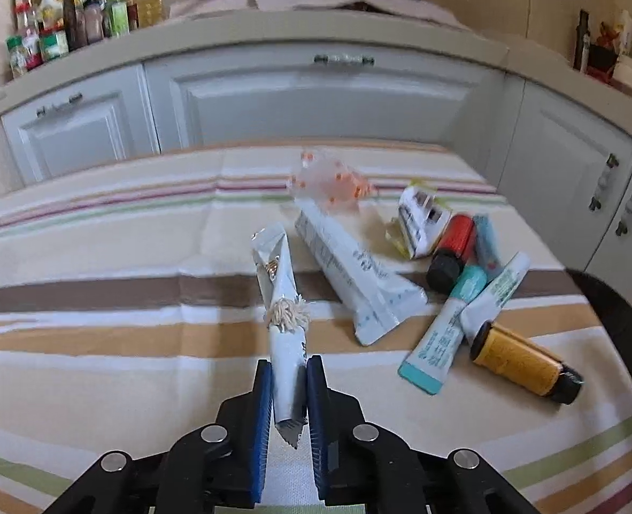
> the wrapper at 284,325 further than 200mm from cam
No.
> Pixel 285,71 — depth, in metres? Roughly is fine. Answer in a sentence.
Along the camera's viewing axis, pixel 285,71 is 0.57m out.
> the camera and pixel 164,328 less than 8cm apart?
No.
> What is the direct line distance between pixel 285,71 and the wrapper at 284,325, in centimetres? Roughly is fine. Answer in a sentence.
A straight line from pixel 285,71 to the wrapper at 284,325 would be 59cm long.
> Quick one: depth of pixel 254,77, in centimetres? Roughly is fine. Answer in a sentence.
Pixel 254,77 lies at roughly 57cm from the camera.
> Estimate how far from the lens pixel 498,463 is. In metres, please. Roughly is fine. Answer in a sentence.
Seen from the camera, pixel 498,463 lies at a depth of 0.11m.
